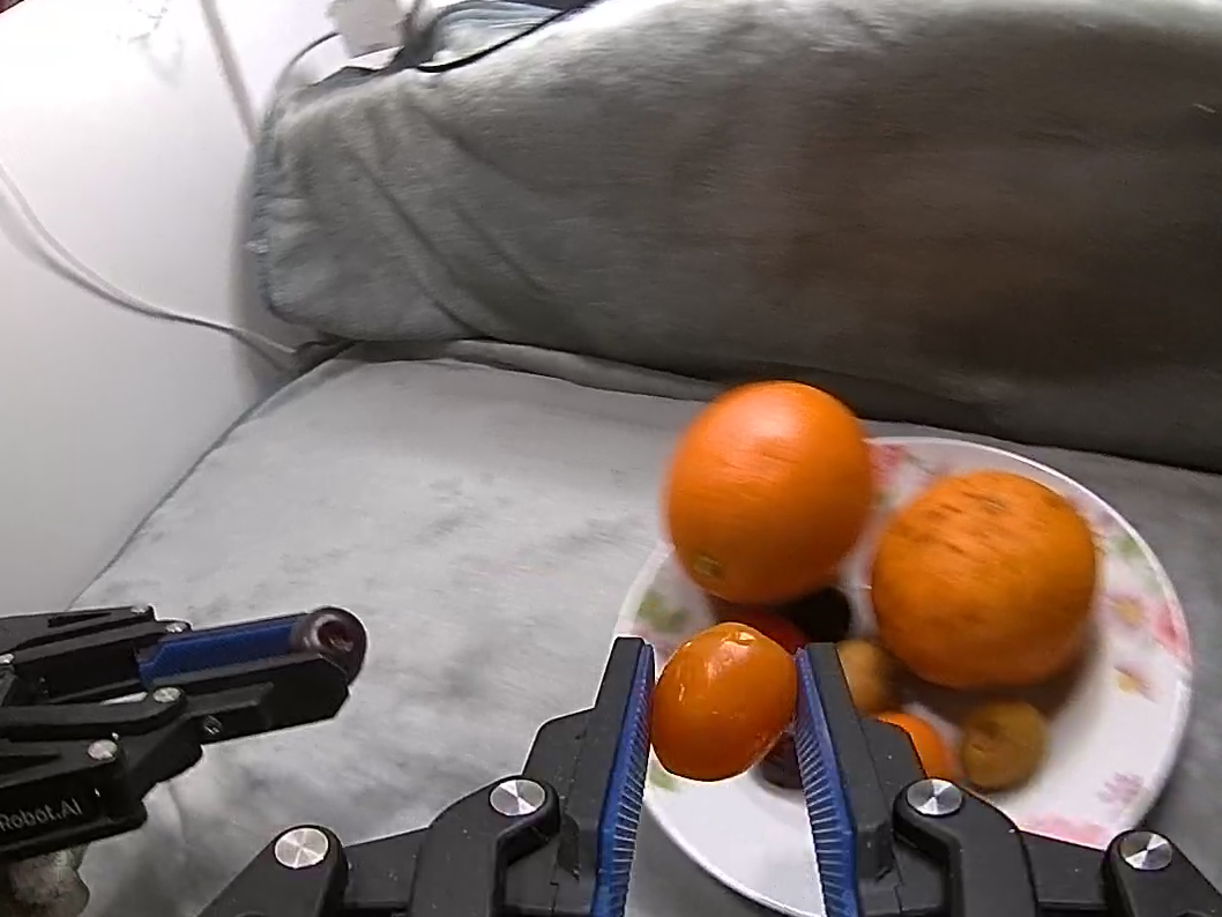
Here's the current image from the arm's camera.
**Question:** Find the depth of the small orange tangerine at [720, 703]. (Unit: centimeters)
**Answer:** approximately 11.3cm

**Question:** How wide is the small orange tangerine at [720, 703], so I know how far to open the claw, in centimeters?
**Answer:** approximately 2.3cm

